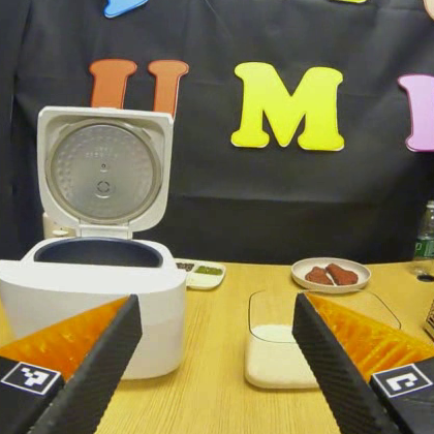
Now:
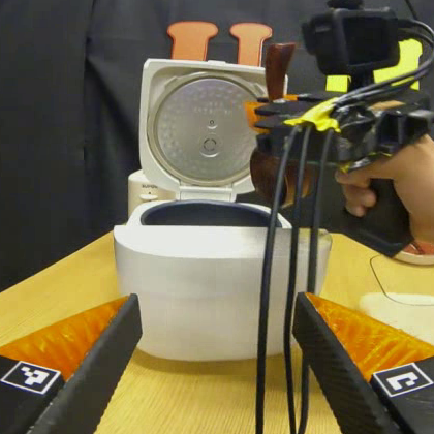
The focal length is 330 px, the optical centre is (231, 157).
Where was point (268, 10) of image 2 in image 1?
[186, 46]
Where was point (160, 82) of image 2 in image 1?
[55, 128]
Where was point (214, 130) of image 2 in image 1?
[106, 173]
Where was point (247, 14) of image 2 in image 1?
[166, 51]
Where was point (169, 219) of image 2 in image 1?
[59, 256]
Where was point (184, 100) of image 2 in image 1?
[76, 146]
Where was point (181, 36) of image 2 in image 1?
[102, 74]
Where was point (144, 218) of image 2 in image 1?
[38, 254]
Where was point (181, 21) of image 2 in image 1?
[102, 58]
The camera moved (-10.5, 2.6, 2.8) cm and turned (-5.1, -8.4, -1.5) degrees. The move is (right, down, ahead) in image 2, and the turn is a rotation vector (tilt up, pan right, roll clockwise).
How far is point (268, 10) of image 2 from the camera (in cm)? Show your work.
Match in image 1: (186, 46)
Lens distortion: too large to triangulate
Depth ~ 92.2 cm
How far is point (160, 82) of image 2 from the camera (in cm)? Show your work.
Match in image 1: (55, 128)
Lens distortion: too large to triangulate
Depth ~ 47.7 cm
